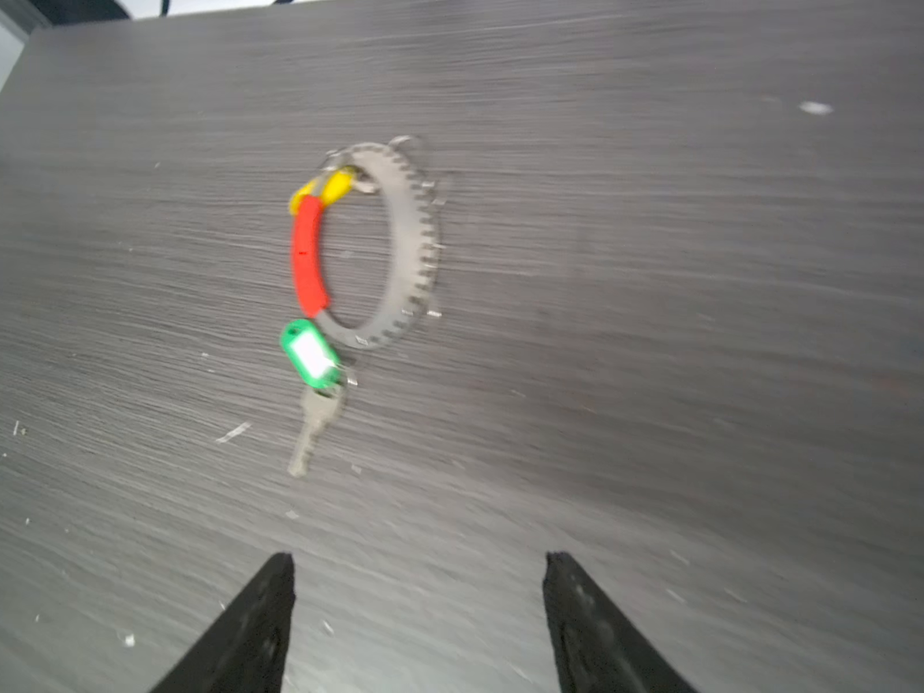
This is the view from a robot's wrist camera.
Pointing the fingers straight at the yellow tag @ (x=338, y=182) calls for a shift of 5.4 cm to the left and 6.4 cm up.
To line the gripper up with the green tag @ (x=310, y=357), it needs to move 6.4 cm to the left.
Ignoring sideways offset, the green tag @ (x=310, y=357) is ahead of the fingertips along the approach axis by 14.2 cm.
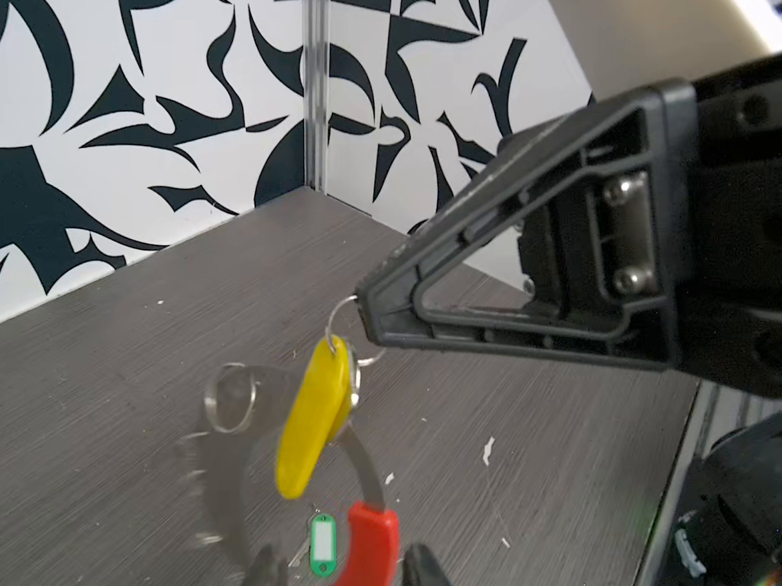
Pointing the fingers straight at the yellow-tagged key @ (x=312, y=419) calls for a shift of 0.7 cm to the left and 1.1 cm up.
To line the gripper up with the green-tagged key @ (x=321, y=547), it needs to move 1.4 cm to the left.
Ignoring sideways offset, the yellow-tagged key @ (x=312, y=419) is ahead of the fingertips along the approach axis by 3.5 cm.
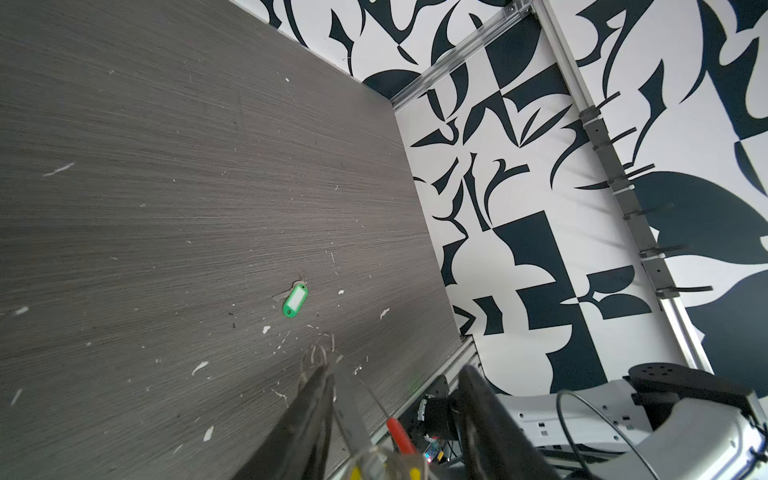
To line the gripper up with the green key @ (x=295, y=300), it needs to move 13.6 cm to the left.
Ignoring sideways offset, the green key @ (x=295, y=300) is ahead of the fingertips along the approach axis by 24.0 cm.
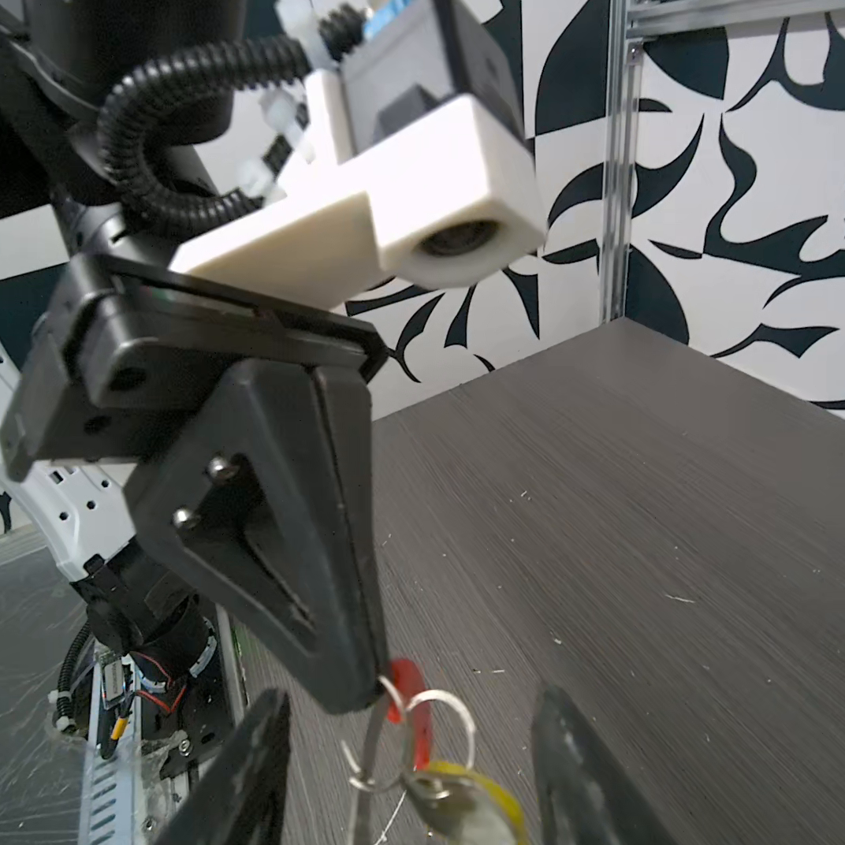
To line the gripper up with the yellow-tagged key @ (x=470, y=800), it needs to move 1.3 cm to the right.
